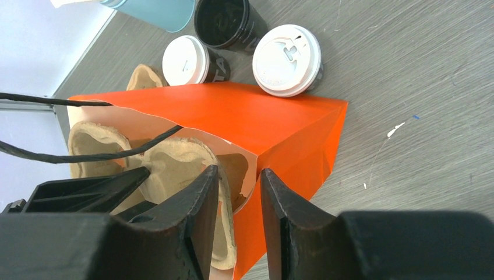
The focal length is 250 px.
<question>I want to know how far the orange bag is from the camera. Use inches. Just the number.</question>
<answer>7.9</answer>
<question>Wider than 5.7 in? I mean the cup at (287, 59). True or false?</question>
<answer>False.</answer>
<question>What's the distance to the cup at (287, 59) from the camera position (inches)? Just the number.</question>
<answer>12.1</answer>
